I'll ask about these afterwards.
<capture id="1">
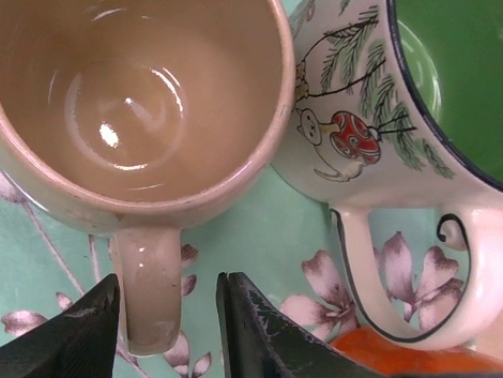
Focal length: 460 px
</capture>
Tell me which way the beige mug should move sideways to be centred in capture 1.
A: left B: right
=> B
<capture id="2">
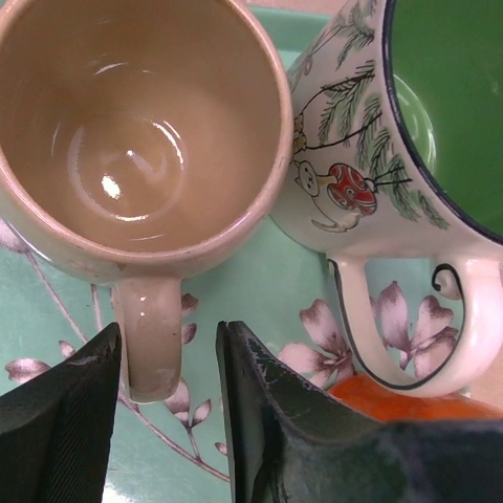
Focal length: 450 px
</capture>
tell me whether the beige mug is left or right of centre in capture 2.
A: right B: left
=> B
